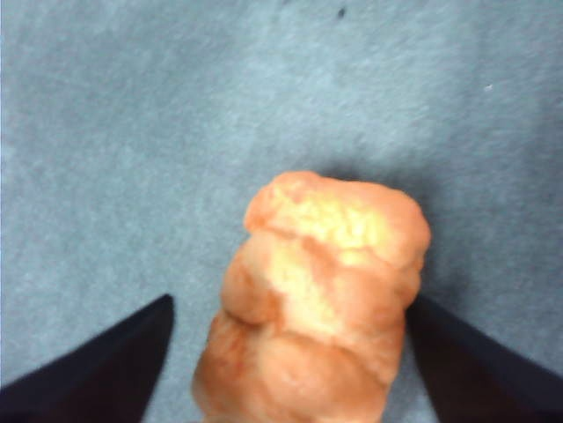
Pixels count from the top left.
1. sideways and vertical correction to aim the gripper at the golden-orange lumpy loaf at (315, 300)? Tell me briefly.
The offset is 0.2 inches right and 0.6 inches up.
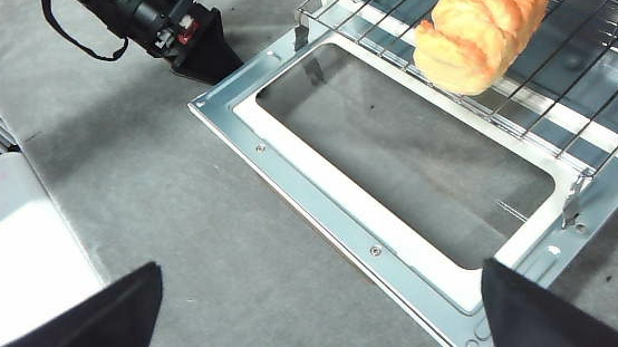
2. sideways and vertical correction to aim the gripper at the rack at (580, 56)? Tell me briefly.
The offset is 8.0 inches right and 0.1 inches up.
